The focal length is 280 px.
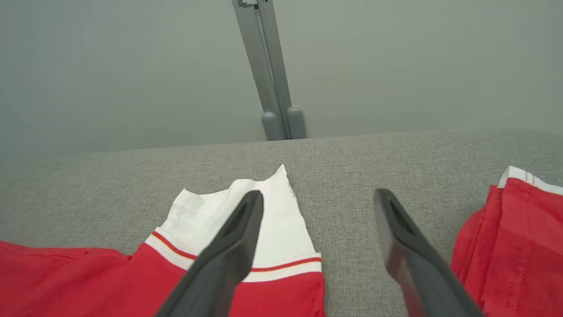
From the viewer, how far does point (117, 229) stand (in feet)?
0.884

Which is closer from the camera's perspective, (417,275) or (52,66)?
(417,275)

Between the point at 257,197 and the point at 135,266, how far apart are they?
0.559ft

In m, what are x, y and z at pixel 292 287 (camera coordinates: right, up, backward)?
(0.008, -0.089, -0.184)

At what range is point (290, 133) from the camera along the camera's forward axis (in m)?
0.664

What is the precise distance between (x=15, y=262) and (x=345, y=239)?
0.280m

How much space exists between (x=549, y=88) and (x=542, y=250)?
1.834 feet

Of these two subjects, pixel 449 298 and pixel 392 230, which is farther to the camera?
pixel 392 230

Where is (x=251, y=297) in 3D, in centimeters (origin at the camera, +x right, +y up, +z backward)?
(-2.1, -9.5, -18.3)

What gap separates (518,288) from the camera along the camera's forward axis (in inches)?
4.83

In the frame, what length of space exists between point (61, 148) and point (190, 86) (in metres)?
0.445

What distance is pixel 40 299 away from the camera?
0.204m

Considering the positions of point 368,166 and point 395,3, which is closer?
point 368,166

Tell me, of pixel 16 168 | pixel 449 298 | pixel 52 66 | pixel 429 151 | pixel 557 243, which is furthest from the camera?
pixel 52 66

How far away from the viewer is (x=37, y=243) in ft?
0.912

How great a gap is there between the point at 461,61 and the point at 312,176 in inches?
16.52

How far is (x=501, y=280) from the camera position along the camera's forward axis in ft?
0.414

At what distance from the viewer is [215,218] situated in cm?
25.2

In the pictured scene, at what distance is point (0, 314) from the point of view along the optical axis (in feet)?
0.655

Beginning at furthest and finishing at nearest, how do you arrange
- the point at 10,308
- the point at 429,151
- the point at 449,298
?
the point at 429,151, the point at 10,308, the point at 449,298

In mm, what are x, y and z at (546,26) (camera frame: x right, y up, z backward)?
(440, 223, -442)

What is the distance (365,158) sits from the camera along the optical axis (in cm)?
30.3

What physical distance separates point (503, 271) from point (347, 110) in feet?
1.644
